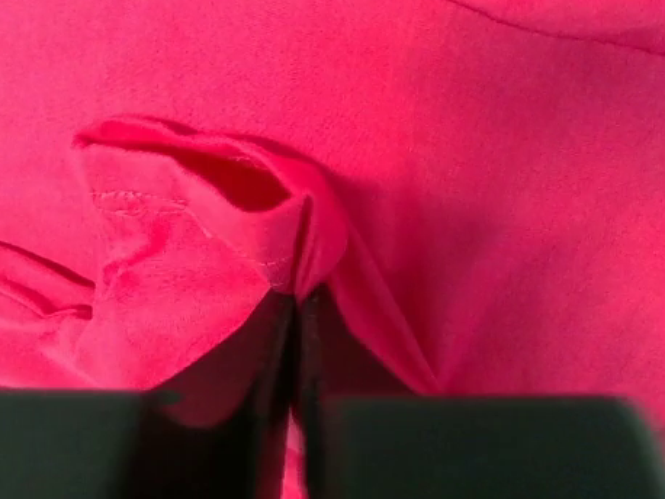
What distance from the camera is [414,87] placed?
0.14 metres

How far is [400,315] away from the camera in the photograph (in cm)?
16.1

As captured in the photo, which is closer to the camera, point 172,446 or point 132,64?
point 172,446

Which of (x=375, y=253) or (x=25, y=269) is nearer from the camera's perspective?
(x=375, y=253)

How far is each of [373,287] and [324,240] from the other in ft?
0.07

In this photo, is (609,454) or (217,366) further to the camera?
(217,366)

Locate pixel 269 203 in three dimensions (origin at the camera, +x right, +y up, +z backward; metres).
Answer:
(-0.017, 0.012, -0.153)

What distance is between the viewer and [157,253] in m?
0.17

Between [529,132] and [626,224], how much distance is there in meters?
0.03

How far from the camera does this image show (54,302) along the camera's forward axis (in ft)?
0.61

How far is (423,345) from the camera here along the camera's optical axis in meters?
0.17

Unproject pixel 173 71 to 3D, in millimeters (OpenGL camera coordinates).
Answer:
(-43, 48, -151)

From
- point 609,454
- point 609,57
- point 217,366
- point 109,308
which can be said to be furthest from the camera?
point 109,308

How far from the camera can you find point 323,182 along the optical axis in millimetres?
153

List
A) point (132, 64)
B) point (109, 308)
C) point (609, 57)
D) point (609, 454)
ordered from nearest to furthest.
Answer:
point (609, 454) → point (609, 57) → point (132, 64) → point (109, 308)

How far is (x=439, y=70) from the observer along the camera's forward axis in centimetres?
13.7

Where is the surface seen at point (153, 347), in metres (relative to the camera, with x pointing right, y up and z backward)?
(-0.053, -0.029, -0.168)

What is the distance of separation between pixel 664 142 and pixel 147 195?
0.444 ft

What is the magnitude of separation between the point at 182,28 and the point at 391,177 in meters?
0.07

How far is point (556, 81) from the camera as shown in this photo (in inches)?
5.20

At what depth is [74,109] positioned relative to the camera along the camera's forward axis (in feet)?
0.54

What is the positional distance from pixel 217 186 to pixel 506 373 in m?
0.10

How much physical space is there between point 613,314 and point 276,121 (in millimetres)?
103
